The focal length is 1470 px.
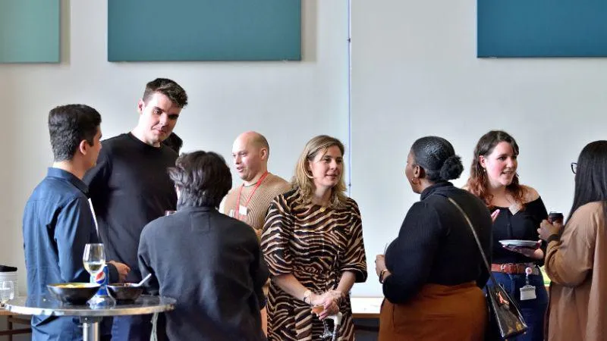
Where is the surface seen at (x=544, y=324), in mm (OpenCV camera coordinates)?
(1233, 791, 7545)

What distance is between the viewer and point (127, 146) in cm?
676

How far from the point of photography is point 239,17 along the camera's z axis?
11.7 m

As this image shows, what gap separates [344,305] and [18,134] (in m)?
5.52

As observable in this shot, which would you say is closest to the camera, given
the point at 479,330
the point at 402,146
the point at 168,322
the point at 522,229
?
the point at 168,322

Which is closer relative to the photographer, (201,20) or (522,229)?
(522,229)

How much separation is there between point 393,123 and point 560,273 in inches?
185

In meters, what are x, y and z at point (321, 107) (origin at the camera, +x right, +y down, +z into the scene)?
(0.14, -0.50, 11.62)

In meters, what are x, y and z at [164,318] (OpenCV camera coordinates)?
(-0.50, 0.53, 5.26)

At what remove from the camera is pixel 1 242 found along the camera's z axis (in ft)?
38.3

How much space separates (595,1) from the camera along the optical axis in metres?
11.5

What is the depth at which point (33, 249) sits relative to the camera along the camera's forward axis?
17.6 feet

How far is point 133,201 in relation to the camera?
655 centimetres

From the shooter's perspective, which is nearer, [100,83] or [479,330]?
[479,330]

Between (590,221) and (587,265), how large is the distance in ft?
0.70

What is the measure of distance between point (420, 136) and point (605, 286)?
4886mm

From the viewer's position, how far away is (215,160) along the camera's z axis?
5342mm

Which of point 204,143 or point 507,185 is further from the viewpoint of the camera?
point 204,143

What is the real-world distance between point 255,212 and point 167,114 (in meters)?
1.34

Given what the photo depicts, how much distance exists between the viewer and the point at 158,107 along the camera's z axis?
687 cm

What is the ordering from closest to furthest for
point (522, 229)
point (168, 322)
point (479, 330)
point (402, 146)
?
point (168, 322) → point (479, 330) → point (522, 229) → point (402, 146)

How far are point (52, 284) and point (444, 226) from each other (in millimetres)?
1812

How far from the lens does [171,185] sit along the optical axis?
22.6ft
